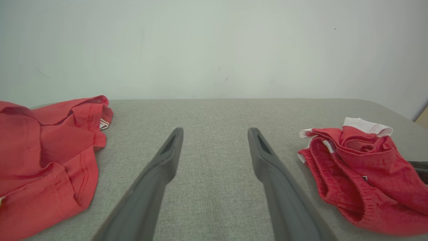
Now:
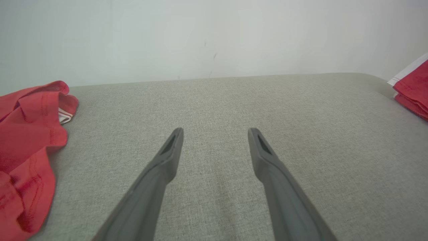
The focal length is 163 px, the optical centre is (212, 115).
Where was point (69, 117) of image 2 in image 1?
[106, 125]
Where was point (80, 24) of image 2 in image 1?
[115, 48]
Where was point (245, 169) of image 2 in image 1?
[247, 175]
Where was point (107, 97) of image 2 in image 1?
[135, 110]
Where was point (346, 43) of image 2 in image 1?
[349, 71]
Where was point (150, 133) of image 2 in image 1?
hidden
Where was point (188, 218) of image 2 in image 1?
[200, 208]
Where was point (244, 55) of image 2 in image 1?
[252, 79]
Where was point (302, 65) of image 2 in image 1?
[307, 90]
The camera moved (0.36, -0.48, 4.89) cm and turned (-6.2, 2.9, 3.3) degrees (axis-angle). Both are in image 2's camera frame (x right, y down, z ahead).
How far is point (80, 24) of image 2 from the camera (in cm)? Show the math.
Match in image 1: (115, 48)
Lens distortion: too large to triangulate
Estimated depth ≈ 38.8 cm
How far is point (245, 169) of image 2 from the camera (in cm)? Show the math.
Match in image 1: (247, 175)
Lens distortion: small
Corrected for the turn = (247, 175) rotated by (6.2, -2.9, -3.3) degrees = (240, 153)
Shift in y = 153 - 169 = -16 px
Pixels from centre = 153 - 115 = 38 px
Depth = (focal length × move down - pixels from centre × move ahead) / shift = (163 × (-0.48) - 38 × 4.89) / (-16) = (-78.24 - 185.82) / (-16) = -264.06 / (-16) = 16.5 cm
